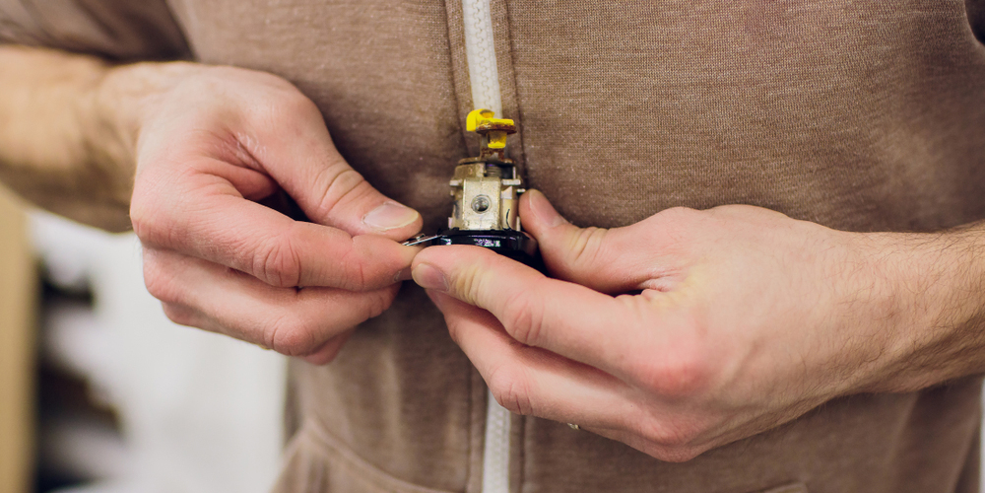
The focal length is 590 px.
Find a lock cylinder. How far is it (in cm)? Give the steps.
Pixel: (489, 196)
Endpoints: (481, 109), (492, 249)
Size in pixels = sqrt((492 - 481)^2 + (249 - 109)^2) = 140 px
Actual size: about 4.7 cm
Depth = focal length * actual size / size in pixels = 590 * 4.7 / 140 = 19.8 cm
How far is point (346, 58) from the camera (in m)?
0.217
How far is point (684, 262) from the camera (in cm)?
18.3
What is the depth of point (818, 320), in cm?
17.8
